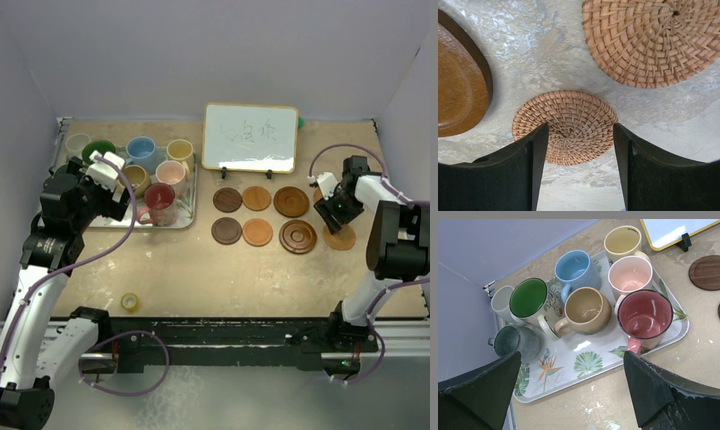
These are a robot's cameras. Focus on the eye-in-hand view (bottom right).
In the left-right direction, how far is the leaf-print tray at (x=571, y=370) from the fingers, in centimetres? My estimate is 1.6 centimetres left.
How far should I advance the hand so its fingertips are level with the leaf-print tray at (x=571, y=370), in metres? Approx. 0.117 metres.
